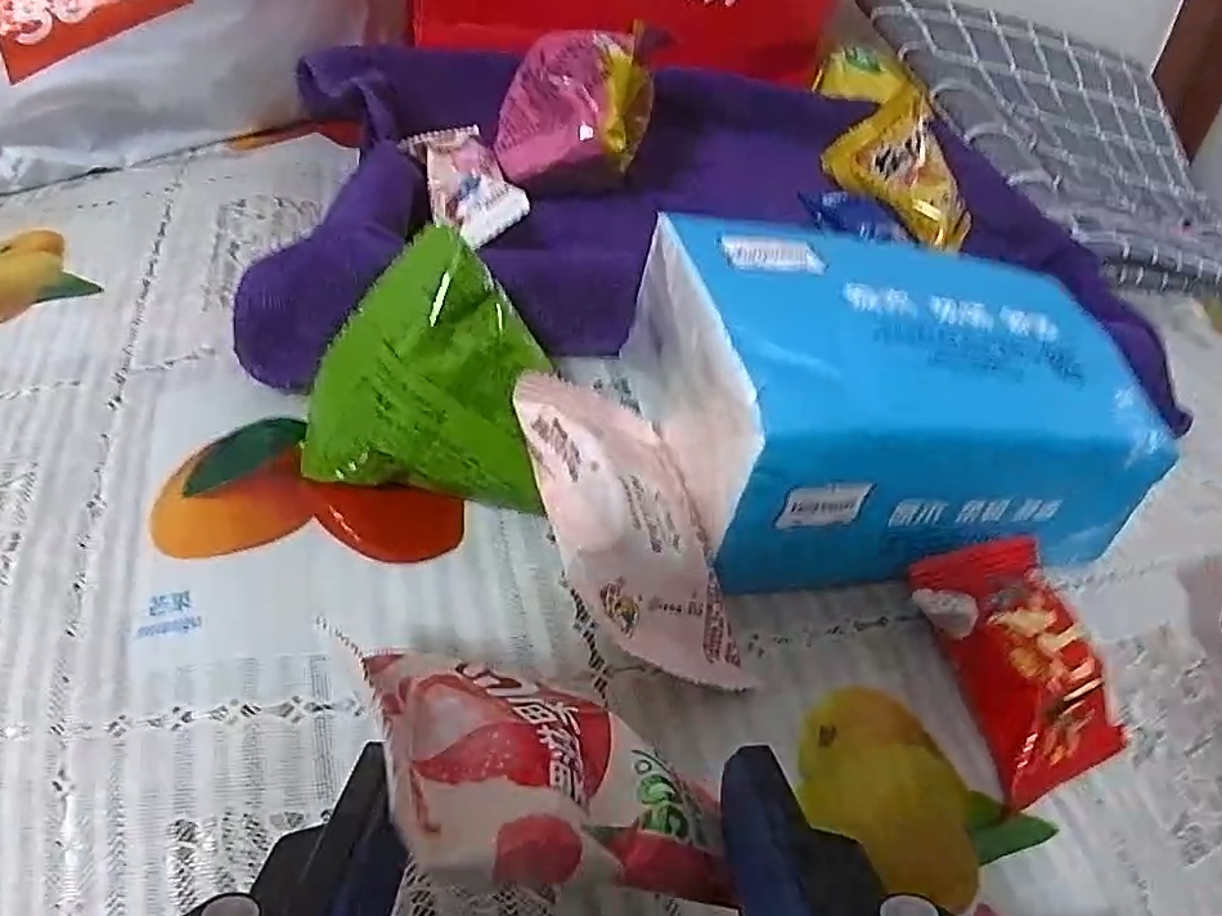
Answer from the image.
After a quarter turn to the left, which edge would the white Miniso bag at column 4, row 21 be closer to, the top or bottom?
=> bottom
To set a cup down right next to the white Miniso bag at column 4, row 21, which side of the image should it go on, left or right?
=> left
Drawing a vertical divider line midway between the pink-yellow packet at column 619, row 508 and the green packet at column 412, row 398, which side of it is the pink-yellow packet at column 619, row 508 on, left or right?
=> right
